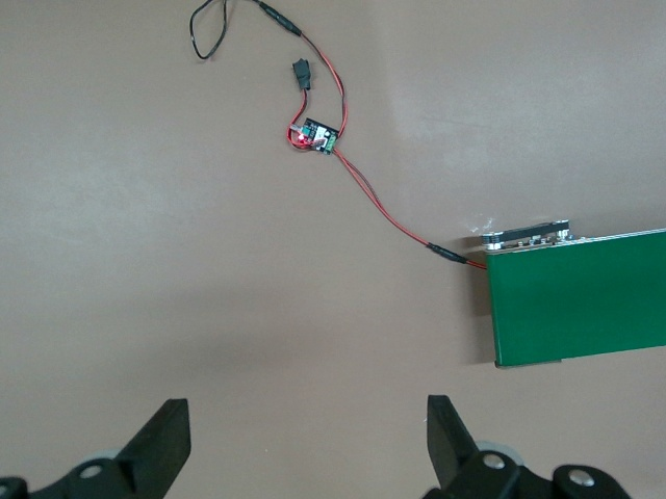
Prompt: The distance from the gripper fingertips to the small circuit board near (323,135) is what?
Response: 44.4 centimeters

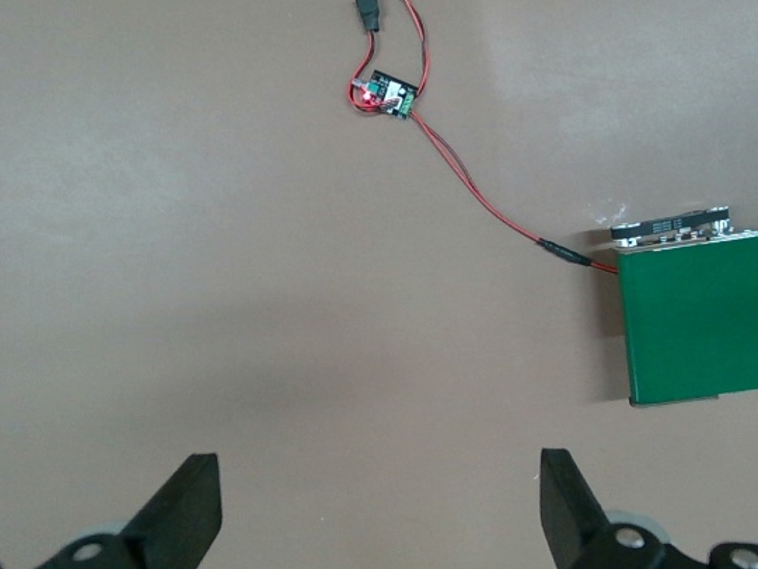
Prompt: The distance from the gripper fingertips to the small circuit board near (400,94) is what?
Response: 44.5 centimeters

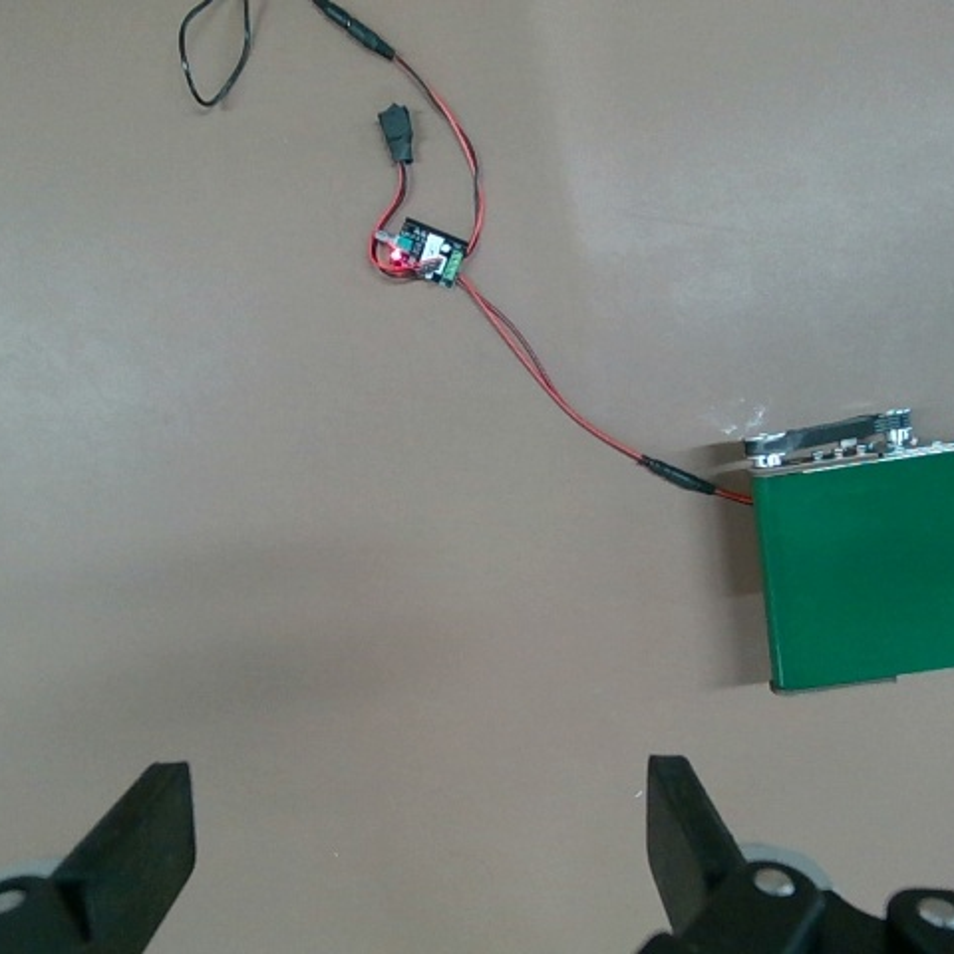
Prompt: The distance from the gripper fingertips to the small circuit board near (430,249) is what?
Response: 44.6 centimeters

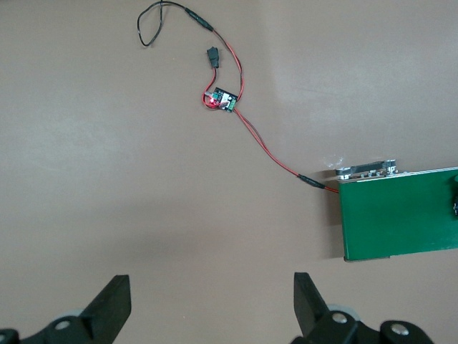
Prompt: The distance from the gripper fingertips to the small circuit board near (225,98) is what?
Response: 44.1 centimeters

